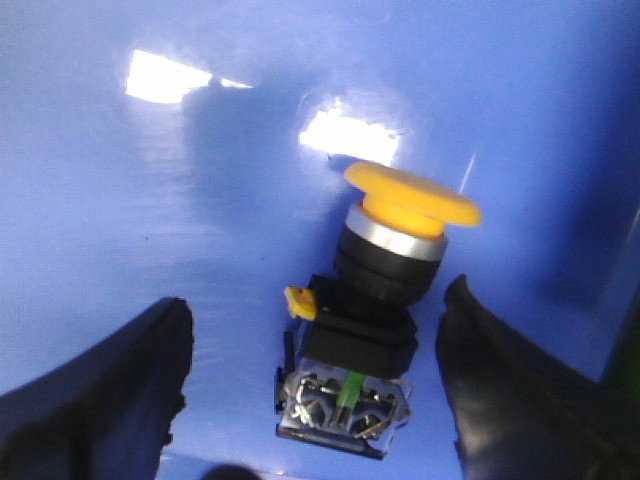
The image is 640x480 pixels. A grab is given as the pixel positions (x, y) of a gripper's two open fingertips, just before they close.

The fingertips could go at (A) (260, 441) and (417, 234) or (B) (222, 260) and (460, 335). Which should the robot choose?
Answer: B

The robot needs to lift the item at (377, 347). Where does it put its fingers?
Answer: [[253, 267], [436, 317]]

